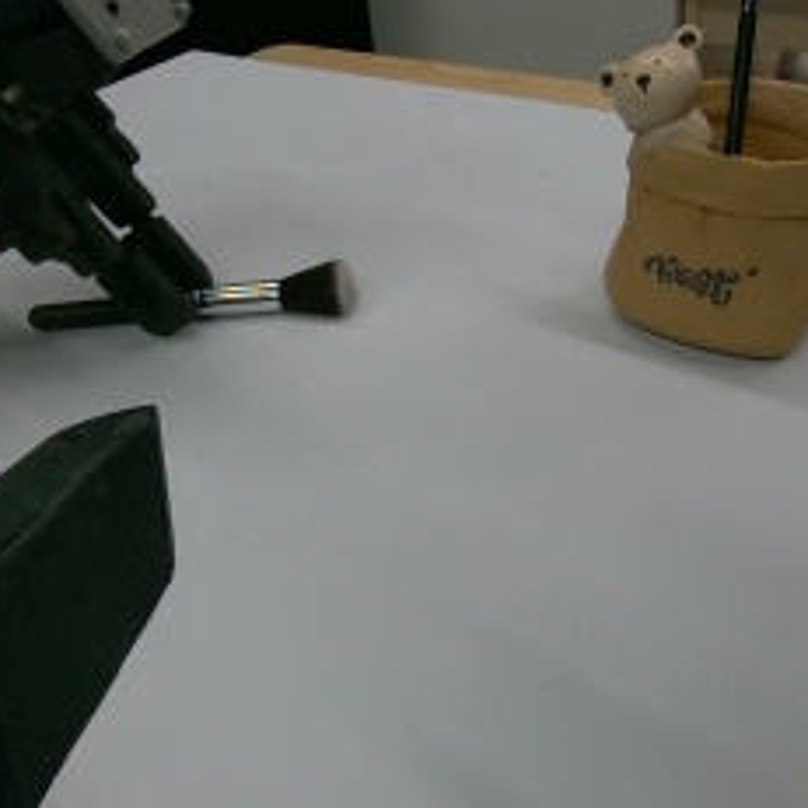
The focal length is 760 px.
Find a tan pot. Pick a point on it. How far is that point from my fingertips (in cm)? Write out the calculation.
Where the fingertips would meet: at (498, 432), depth ≈ 11.2 cm
Tan pot: at (732, 239), depth ≈ 24.6 cm
Forward = object depth − fingertip depth = 24.6 − 11.2 = 13.4 cm
Right of the fingertips ≈ 8.6 cm
Down from the fingertips ≈ -5.4 cm
Distance = √(forward² + right² + down²) = √(13.4² + 8.6² + (-5.4)²) = 16.8 cm
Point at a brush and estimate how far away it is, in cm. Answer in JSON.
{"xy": [309, 292], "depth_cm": 32.1}
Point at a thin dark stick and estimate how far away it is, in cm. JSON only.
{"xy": [736, 138], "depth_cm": 27.0}
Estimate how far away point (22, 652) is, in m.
0.064
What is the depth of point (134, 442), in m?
0.083
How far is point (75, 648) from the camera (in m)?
0.072
